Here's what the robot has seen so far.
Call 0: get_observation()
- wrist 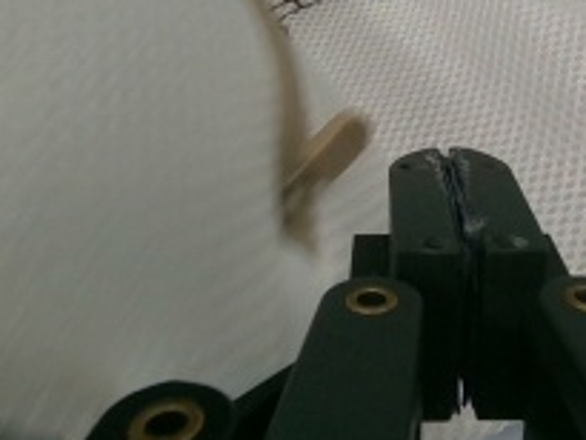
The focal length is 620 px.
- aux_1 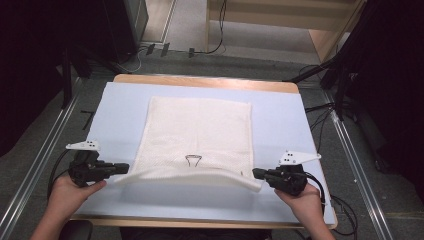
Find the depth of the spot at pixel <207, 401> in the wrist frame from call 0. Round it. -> 0.06 m
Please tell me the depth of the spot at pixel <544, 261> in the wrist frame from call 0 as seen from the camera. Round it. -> 0.07 m
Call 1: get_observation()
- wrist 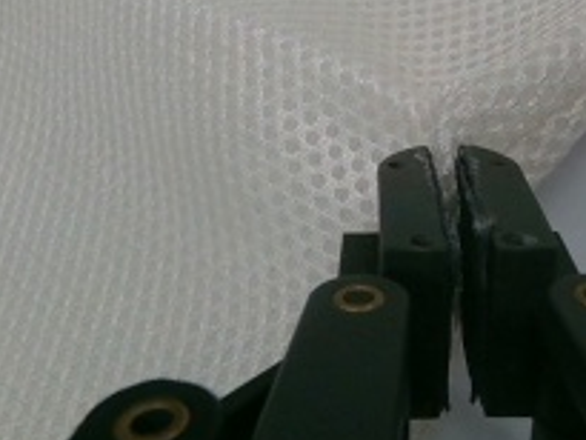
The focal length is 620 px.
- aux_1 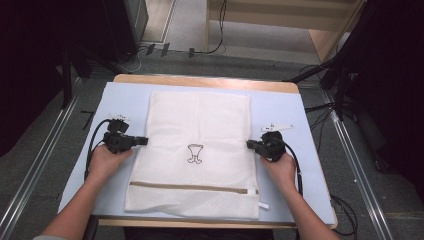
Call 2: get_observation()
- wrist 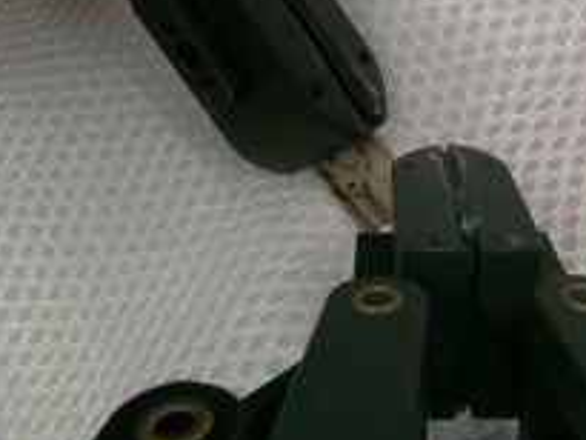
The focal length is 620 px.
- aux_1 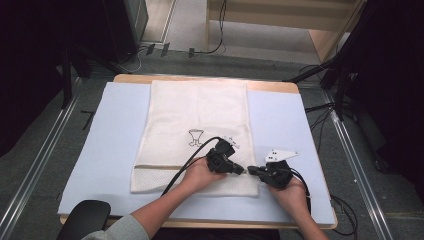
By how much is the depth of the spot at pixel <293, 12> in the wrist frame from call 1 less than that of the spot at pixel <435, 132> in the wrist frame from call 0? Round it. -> 0.07 m
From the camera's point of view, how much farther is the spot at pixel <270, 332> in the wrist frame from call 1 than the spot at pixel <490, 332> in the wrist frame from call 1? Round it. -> 0.04 m
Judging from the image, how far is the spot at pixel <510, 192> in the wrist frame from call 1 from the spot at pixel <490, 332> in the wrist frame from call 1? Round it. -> 0.02 m
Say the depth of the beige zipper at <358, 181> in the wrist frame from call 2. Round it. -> 0.11 m
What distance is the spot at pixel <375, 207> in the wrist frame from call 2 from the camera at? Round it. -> 0.10 m
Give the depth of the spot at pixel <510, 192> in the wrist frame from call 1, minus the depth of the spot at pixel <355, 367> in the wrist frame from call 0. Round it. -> 0.02 m
